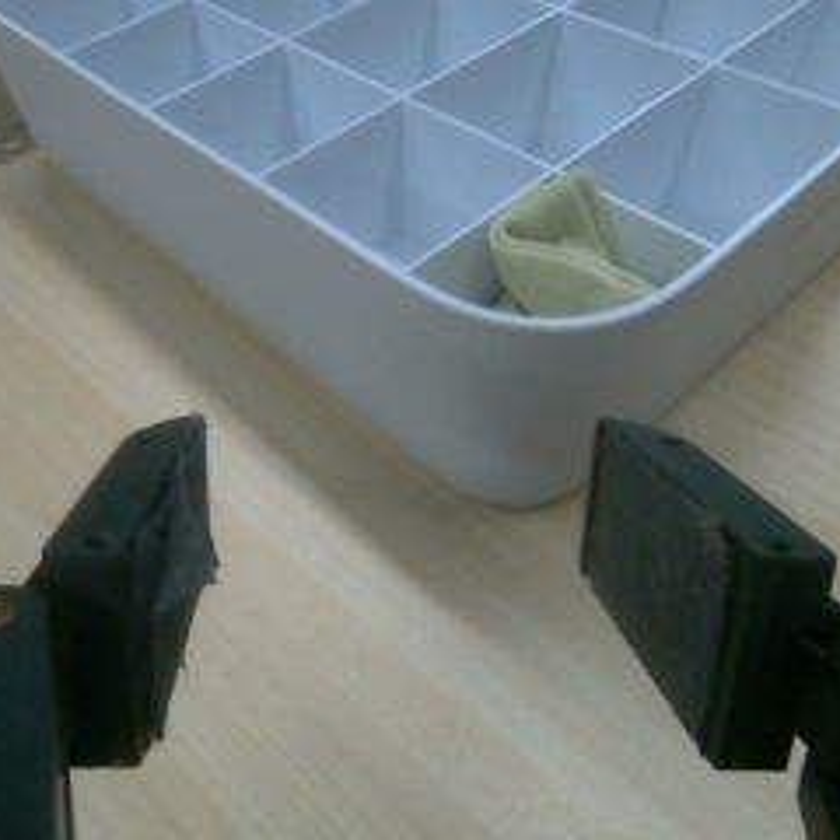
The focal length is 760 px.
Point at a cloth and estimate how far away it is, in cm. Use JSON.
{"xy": [558, 246], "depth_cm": 19.8}
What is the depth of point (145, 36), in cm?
29.9
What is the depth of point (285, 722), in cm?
18.3
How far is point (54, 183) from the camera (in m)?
0.33
